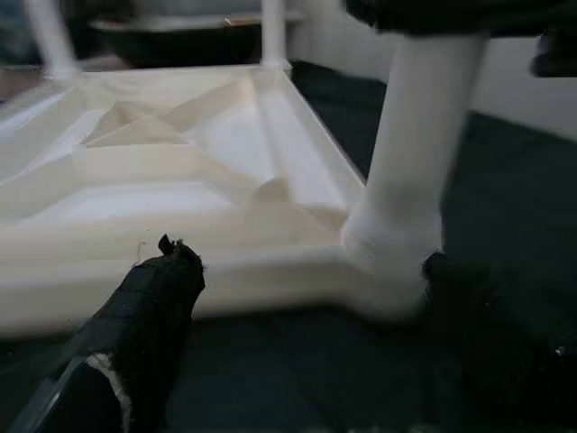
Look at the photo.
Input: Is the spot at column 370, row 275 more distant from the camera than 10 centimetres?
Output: Yes
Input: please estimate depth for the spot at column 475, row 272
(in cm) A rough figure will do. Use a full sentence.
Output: Relative to the camera, the spot at column 475, row 272 sits at a depth of 8 centimetres.
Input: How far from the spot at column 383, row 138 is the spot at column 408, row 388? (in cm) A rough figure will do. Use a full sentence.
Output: The real-world distance between the spot at column 408, row 388 and the spot at column 383, row 138 is approximately 10 centimetres.
